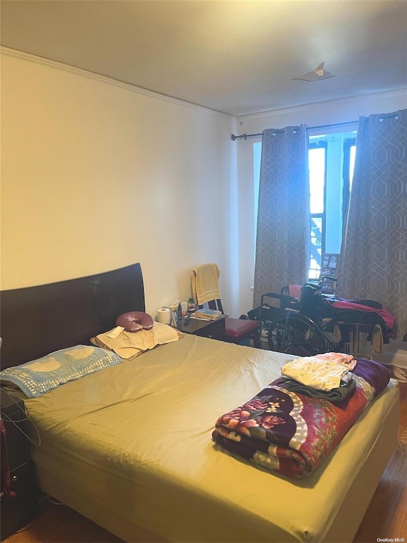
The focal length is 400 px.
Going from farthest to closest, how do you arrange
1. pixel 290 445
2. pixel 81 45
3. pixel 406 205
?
1. pixel 406 205
2. pixel 81 45
3. pixel 290 445

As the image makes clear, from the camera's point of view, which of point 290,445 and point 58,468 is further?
point 58,468

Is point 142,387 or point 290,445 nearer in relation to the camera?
point 290,445

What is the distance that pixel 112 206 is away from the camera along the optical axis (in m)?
3.17

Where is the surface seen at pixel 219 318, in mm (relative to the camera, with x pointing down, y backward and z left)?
(425, -3645, -141)

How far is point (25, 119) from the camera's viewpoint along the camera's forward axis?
2.54 metres

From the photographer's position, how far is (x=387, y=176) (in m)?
3.62

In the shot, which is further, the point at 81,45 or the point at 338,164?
the point at 338,164

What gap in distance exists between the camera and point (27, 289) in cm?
256

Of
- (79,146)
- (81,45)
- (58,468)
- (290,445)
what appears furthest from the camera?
(79,146)

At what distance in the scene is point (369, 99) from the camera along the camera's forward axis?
3742 millimetres

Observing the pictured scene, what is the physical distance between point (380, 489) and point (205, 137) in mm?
3301

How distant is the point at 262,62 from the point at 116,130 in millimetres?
1199

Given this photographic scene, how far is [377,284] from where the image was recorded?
12.3ft

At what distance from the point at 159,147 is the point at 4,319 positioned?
1968mm

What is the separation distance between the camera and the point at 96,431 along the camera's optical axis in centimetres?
194

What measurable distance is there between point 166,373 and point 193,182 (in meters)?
2.08

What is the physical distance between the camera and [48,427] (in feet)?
6.70

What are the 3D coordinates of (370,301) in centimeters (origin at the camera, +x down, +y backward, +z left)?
(27, -361, -149)

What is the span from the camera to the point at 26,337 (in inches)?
100

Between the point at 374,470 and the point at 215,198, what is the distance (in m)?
3.00

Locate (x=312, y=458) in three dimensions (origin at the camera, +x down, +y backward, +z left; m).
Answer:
(0.70, -1.52, -0.41)

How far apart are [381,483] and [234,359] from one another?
3.64 feet
